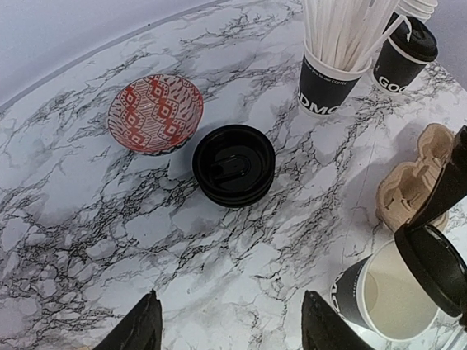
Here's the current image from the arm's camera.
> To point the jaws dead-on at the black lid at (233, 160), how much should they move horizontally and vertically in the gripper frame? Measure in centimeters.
0.4 centimeters to the right and 4.3 centimeters down
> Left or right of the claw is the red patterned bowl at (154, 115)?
left
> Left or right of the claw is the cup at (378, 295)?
right
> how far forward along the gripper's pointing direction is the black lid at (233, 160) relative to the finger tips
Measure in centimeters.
22.7 centimeters
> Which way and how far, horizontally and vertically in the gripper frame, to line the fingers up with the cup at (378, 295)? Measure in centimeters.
11.7 centimeters to the right and 8.4 centimeters down
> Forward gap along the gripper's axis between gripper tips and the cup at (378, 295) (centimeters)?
5.9 centimeters
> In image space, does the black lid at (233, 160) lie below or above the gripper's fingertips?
above
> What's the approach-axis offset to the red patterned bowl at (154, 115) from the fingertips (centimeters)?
30.0 centimeters
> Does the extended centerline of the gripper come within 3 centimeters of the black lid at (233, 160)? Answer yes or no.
no
